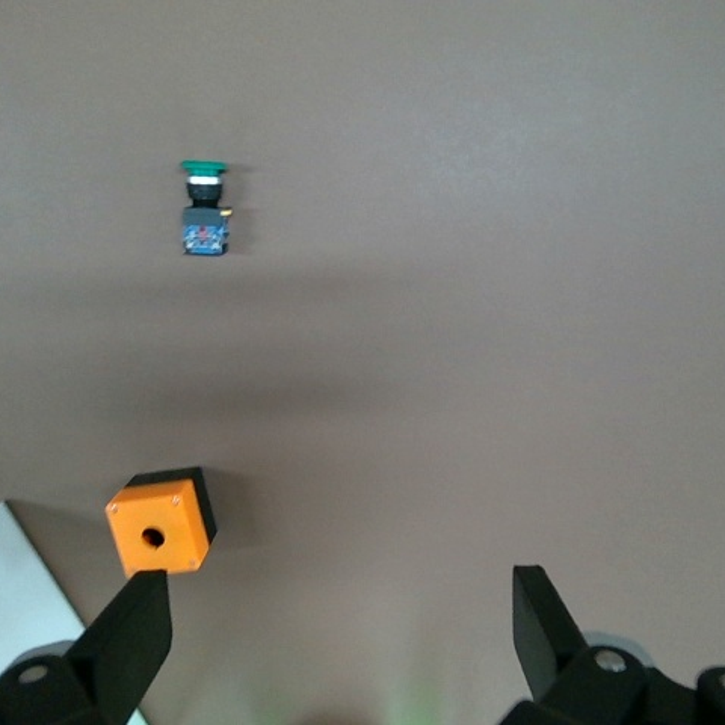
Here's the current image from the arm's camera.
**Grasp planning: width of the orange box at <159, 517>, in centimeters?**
Looks like 9.3cm.

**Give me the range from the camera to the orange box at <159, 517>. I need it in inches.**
21.3in from the camera.

